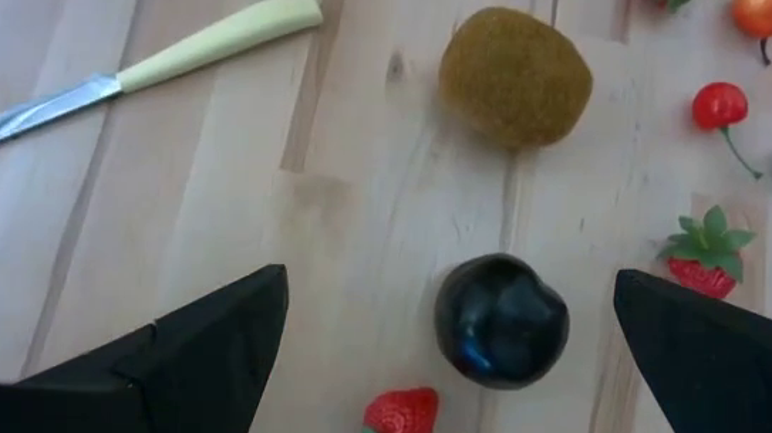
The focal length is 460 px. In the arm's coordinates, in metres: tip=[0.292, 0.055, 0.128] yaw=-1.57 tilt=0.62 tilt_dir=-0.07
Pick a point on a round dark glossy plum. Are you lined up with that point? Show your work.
Round dark glossy plum: at (501, 321)
Spot straight below the gripper: (421, 310)
Gap right in the picture ~ 0.028 m
Gap up in the picture ~ -0.007 m
Picture right, in the arm's axes = (cos(yaw), sin(yaw)) = (cos(-1.57), sin(-1.57)) = (0.001, -1.000)
Picture up, in the arm's axes = (-sin(yaw), cos(yaw)) = (1.000, 0.001)
Move = gap right * picture right + gap up * picture up = 0.028 * (0.001, -1.000) + (-0.007) * (1.000, 0.001) = (-0.007, -0.028) m
Goal = tip + move = (0.292, 0.055) + (-0.007, -0.028) = (0.285, 0.027) m
Length of the move = sqrt((-0.007)**2 + (-0.028)**2) = 0.029 m
Lined up (within 0.02 m)? 0.029 >= 0.02, so no
